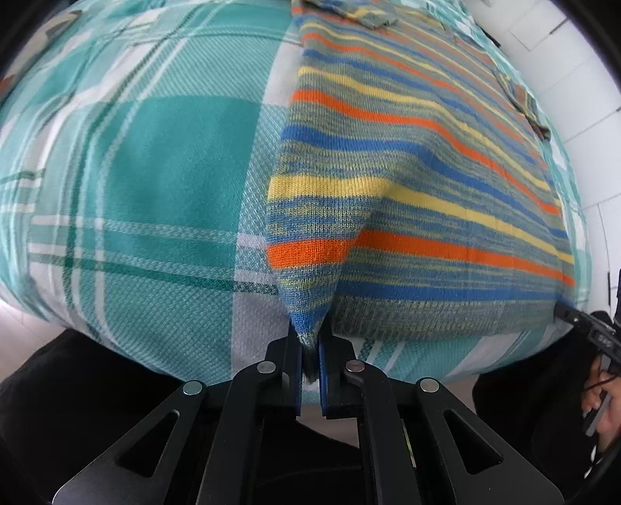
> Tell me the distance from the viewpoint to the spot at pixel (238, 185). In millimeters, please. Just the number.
100
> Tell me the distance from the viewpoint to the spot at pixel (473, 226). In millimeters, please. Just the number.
130
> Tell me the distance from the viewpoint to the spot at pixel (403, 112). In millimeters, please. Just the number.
131
